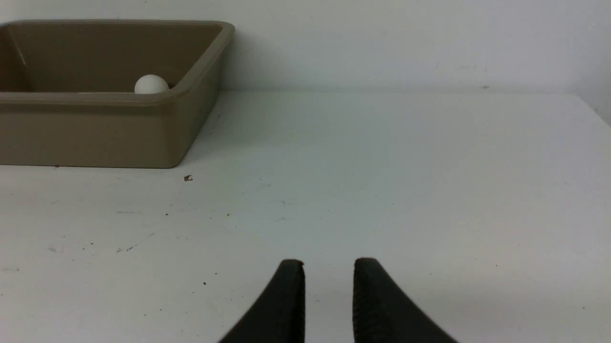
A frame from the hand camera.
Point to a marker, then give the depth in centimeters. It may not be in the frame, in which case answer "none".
none

please estimate depth for the surface at column 79, row 165
(in centimeters) Number only.
44

If I drew a straight line from the surface at column 196, row 218 to the bin at column 96, row 133, how long would it be, in centimeters? Number only. It may not be in the frame, in which case answer "none".
13

